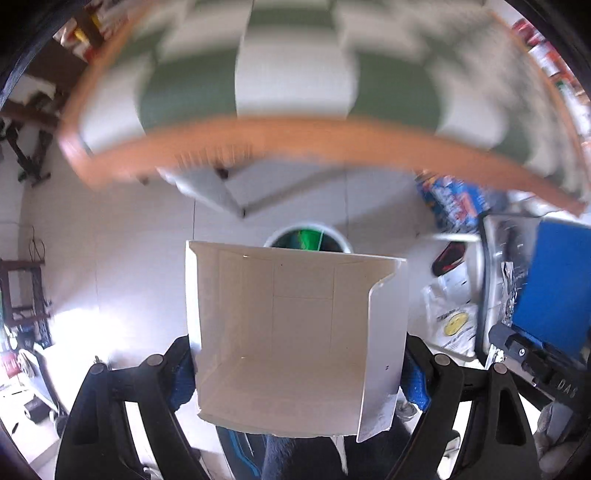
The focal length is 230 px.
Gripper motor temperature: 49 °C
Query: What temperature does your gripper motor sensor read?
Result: 49 °C
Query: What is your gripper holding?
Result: Box
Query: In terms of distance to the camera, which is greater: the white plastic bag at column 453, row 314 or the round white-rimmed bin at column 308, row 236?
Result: the white plastic bag
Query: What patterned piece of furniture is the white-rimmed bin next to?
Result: The checkered table
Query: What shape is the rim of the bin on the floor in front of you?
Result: Round
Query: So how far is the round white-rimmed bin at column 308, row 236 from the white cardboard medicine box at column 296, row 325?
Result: 43.5 cm
